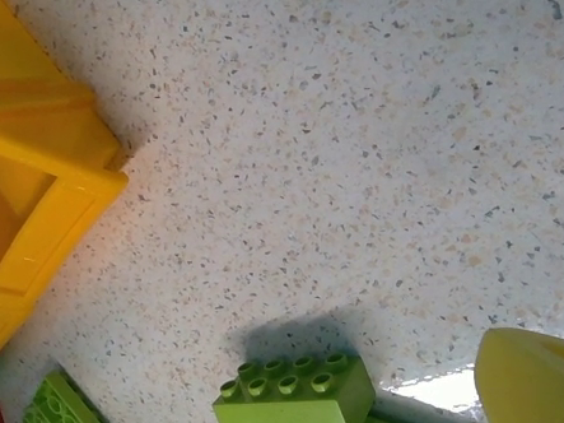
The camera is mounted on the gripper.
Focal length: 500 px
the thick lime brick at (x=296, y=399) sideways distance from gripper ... Right by 1 inch
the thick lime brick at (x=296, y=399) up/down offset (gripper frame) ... Down by 101 mm
